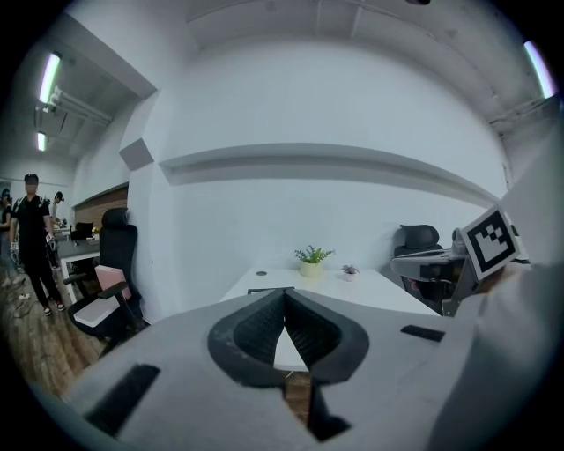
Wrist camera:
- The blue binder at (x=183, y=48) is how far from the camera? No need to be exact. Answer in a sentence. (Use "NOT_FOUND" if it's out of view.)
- NOT_FOUND
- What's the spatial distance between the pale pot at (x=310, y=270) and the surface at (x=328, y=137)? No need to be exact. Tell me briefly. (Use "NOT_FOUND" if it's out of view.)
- Looks like 0.74 m.
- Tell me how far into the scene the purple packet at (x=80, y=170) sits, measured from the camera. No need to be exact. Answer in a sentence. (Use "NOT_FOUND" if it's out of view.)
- NOT_FOUND
